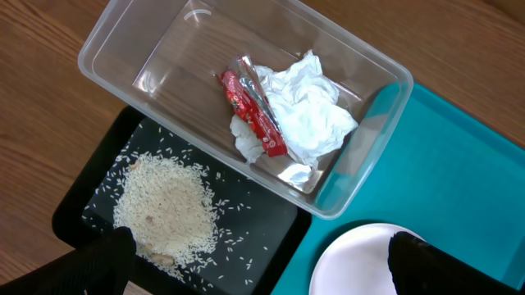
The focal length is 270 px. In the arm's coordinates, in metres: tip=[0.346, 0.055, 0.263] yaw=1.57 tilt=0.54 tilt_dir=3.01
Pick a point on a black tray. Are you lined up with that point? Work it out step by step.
Black tray: pixel (276, 222)
Going straight down, the gripper lands at: (247, 188)
Error right in the picture ≈ 0.039 m
Error up in the picture ≈ -0.046 m
Picture right, in the arm's axes = (cos(yaw), sin(yaw)) = (cos(1.57), sin(1.57)) = (0.001, 1.000)
Picture up, in the arm's axes = (-sin(yaw), cos(yaw)) = (-1.000, 0.001)
Move = error right × picture right + error up × picture up = 0.039 × (0.001, 1.000) + (-0.046) × (-1.000, 0.001) = (0.046, 0.039) m
New position = tip + move = (0.346, 0.055) + (0.046, 0.039) = (0.392, 0.094) m
Distance to move = √(0.046² + 0.039²) = 0.060 m
Lined up (within 0.02 m)? 0.060 ≥ 0.02, so no
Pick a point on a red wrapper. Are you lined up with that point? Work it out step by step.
Red wrapper: pixel (238, 79)
Going straight down, the gripper lands at: (247, 188)
Error right in the picture ≈ -0.014 m
Error up in the picture ≈ 0.135 m
Picture right, in the arm's axes = (cos(yaw), sin(yaw)) = (cos(1.57), sin(1.57)) = (0.001, 1.000)
Picture up, in the arm's axes = (-sin(yaw), cos(yaw)) = (-1.000, 0.001)
Move = error right × picture right + error up × picture up = -0.014 × (0.001, 1.000) + 0.135 × (-1.000, 0.001) = (-0.135, -0.014) m
New position = tip + move = (0.346, 0.055) + (-0.135, -0.014) = (0.211, 0.041) m
Distance to move = √((-0.135)² + (-0.014)²) = 0.136 m
Lined up (within 0.02 m)? 0.136 ≥ 0.02, so no
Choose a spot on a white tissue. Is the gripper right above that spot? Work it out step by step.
White tissue: pixel (316, 123)
Going straight down, the gripper lands at: (247, 188)
Error right in the picture ≈ 0.087 m
Error up in the picture ≈ 0.087 m
Picture right, in the arm's axes = (cos(yaw), sin(yaw)) = (cos(1.57), sin(1.57)) = (0.001, 1.000)
Picture up, in the arm's axes = (-sin(yaw), cos(yaw)) = (-1.000, 0.001)
Move = error right × picture right + error up × picture up = 0.087 × (0.001, 1.000) + 0.087 × (-1.000, 0.001) = (-0.087, 0.087) m
New position = tip + move = (0.346, 0.055) + (-0.087, 0.087) = (0.259, 0.142) m
Distance to move = √((-0.087)² + 0.087²) = 0.123 m
Lined up (within 0.02 m)? 0.123 ≥ 0.02, so no
